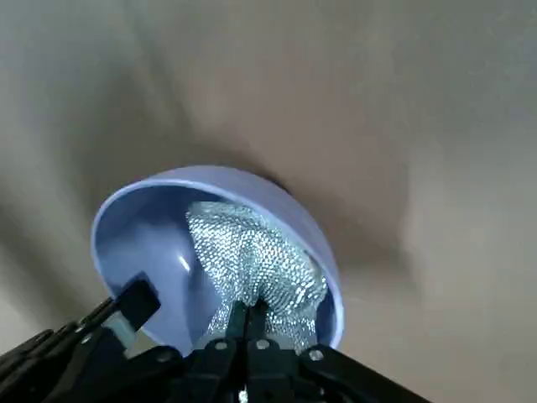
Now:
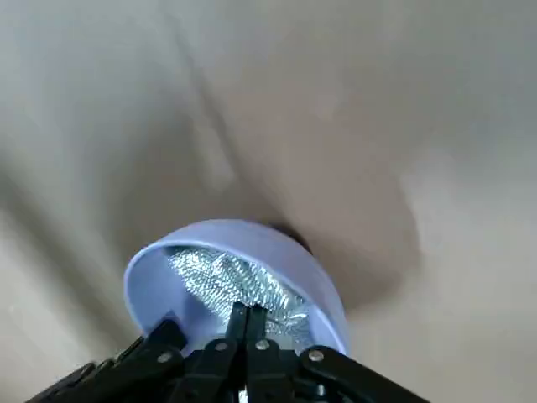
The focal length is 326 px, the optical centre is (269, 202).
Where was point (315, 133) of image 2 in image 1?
[291, 24]
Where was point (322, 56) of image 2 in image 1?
out of view
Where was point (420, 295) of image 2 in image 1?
[405, 223]
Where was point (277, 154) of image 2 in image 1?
[247, 56]
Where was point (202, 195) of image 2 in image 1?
[161, 118]
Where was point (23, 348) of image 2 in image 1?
out of view
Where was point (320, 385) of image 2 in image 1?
on the gripper
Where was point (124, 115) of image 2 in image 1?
[63, 16]
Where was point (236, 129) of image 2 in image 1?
[199, 26]
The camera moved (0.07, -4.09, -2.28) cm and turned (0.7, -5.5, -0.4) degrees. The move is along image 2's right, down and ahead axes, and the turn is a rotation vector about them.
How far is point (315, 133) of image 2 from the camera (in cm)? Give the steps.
Same point in image 1: (291, 24)
Lens distortion: small
With the camera's turn undone = (291, 24) rotated by (-0.7, 5.5, 0.4) degrees = (324, 27)
Disparity in y = 27 − 133 = -106 px
Pixels from centre = 27 − 202 = -175 px
Depth = (focal length × move down − pixels from centre × move ahead) ÷ disparity = (326 × (-4.09) − (-175) × (-2.28)) ÷ (-106) = (-1333.34 − 399) ÷ (-106) = -1732.34 ÷ (-106) = 16.3 cm
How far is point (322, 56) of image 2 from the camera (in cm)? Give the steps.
Same point in image 1: out of view, so can't triangulate
Depth ≈ 14.1 cm
